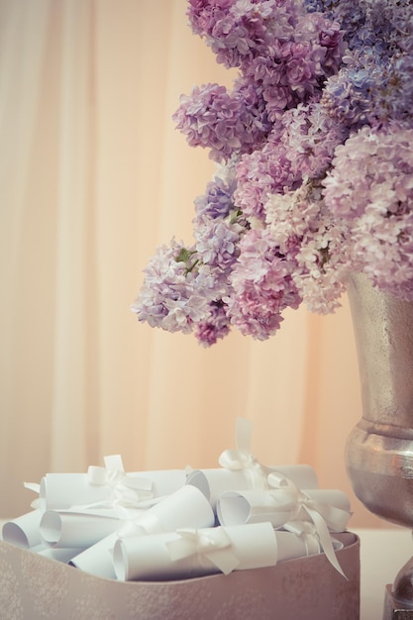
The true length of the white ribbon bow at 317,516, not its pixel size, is 120 millimeters.
